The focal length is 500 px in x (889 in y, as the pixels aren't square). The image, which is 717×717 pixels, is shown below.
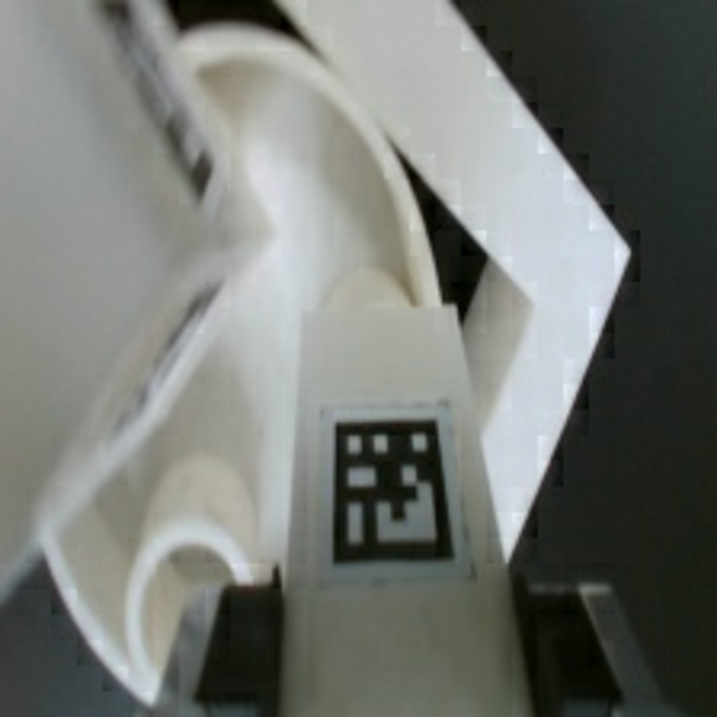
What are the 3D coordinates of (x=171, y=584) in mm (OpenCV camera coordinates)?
(-56, 38, 149)

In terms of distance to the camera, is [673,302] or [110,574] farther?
[673,302]

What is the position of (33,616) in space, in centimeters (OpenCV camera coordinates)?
(-10.1, 4.6, 15.5)

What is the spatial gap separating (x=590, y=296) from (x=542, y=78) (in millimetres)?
42

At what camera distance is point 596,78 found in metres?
0.157

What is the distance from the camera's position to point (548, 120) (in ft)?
0.514

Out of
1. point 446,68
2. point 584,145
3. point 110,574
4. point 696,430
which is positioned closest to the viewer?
point 446,68

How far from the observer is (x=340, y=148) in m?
0.136

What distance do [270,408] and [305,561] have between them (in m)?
0.081

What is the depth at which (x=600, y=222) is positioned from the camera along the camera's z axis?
0.134m

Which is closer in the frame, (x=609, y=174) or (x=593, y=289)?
(x=593, y=289)

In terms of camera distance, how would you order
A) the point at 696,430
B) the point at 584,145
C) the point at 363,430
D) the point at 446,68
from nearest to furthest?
the point at 363,430
the point at 446,68
the point at 584,145
the point at 696,430

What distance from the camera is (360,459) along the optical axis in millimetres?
78

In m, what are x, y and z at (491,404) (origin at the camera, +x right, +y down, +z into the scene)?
(0.035, 0.008, 0.139)

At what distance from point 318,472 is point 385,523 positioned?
0.45 inches

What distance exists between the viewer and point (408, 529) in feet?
0.239

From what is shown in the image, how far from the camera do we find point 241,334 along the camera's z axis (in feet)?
0.473

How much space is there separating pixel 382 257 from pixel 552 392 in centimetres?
5.2

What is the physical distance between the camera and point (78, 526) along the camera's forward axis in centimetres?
13.5

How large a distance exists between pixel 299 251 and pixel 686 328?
0.140 metres

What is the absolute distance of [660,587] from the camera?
8.01 inches

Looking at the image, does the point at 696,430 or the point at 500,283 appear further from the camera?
the point at 696,430
